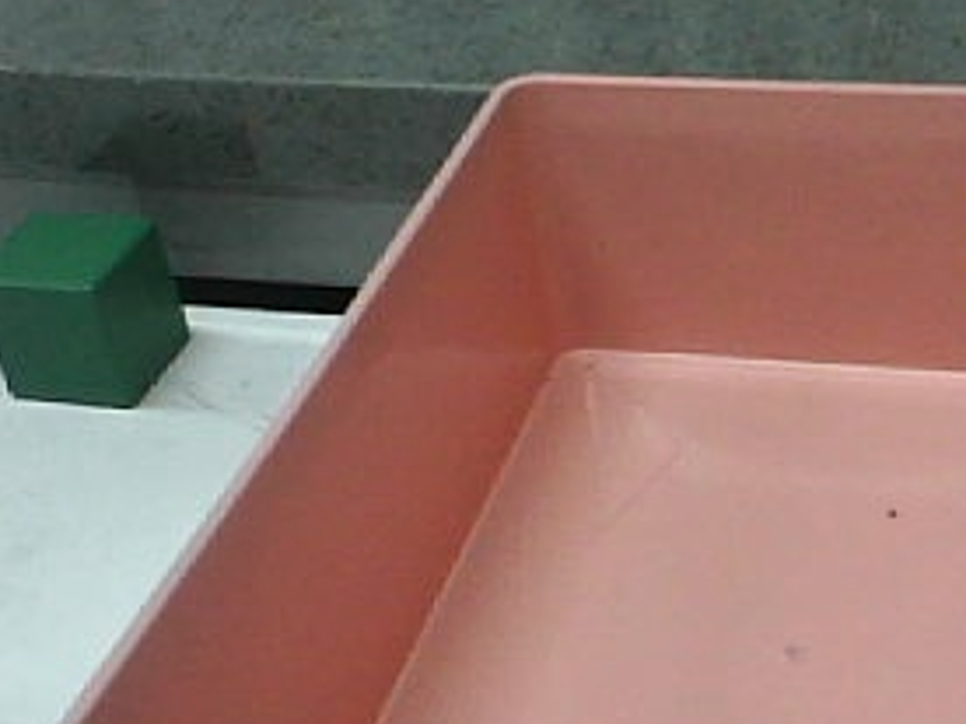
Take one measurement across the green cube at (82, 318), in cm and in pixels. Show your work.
True span ≈ 7.2 cm
Edge pixels: (48, 214), (111, 404)
Span in the image = √((111 - 48)² + (404 - 214)²) = 200 px
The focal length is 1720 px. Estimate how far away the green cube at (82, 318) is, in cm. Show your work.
Distance from the camera = focal length × true span / span in the image = 1720 × 7.2 / 200 = 61.9 cm
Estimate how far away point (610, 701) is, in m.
0.477
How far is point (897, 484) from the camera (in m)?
0.545
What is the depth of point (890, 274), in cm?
57.0
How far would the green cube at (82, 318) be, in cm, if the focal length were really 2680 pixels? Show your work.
Distance from the camera = focal length × true span / span in the image = 2680 × 7.2 / 200 = 96.5 cm
